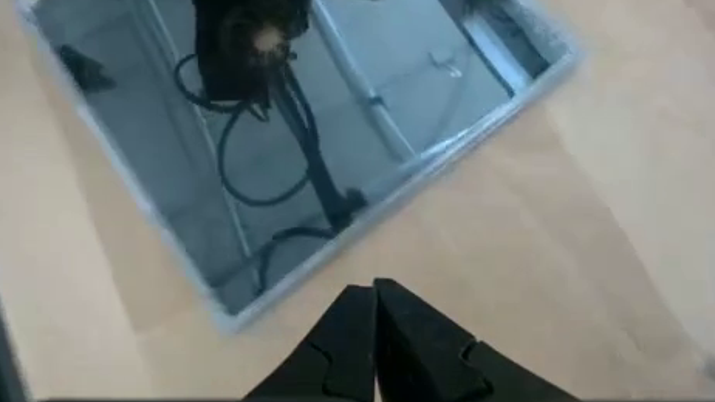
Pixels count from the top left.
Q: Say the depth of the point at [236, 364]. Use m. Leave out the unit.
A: 0.15
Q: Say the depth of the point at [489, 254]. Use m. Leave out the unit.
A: 0.14
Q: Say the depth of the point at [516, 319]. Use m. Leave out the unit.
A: 0.14
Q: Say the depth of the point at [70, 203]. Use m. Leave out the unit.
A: 0.16
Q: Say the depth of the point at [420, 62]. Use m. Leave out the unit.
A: 0.15
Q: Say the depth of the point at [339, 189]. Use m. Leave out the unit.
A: 0.15
